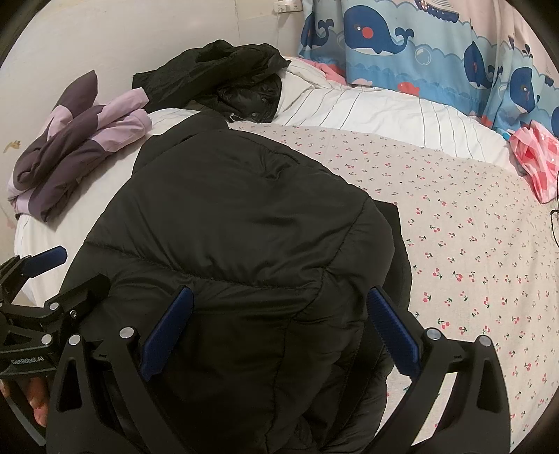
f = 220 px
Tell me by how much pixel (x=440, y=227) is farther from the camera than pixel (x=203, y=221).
14.6 centimetres
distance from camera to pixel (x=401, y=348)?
6.6 centimetres
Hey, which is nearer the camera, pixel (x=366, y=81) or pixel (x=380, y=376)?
pixel (x=380, y=376)
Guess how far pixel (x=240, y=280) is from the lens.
11.2 centimetres
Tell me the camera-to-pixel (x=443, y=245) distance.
24.8 centimetres
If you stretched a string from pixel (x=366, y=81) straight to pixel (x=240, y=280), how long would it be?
93.3 centimetres
